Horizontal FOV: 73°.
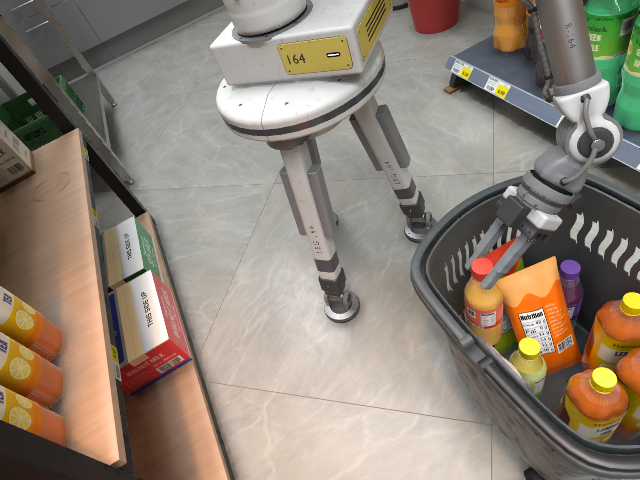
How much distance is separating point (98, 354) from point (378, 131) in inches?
27.38

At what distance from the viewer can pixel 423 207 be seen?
1166 mm

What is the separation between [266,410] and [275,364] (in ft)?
0.383

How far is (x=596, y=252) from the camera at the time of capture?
784 millimetres

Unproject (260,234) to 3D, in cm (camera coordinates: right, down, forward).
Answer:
(-19.9, -1.8, 145.0)

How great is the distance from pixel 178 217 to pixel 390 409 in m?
1.076

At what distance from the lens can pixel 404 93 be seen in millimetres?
1744

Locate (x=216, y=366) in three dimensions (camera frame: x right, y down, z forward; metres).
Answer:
(-0.278, 0.340, 1.163)

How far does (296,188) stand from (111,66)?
8.959 feet

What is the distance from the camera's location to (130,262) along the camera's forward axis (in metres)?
1.247

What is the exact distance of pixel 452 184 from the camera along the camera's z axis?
134.5 cm

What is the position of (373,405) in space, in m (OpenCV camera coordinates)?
(0.121, 0.373, 0.976)

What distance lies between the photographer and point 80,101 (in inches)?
80.57

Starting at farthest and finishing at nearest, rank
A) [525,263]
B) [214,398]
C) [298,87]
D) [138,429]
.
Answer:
[214,398]
[138,429]
[525,263]
[298,87]

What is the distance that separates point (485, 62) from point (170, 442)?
4.872 ft

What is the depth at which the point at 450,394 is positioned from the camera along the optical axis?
944mm

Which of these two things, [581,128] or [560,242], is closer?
[581,128]

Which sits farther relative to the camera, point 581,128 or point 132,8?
point 132,8

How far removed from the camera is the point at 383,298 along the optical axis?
115.0 centimetres

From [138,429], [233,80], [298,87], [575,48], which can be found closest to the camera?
[575,48]

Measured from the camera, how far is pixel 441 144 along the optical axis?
148.1 cm

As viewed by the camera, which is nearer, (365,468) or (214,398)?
(365,468)

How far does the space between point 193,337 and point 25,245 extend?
1.592ft
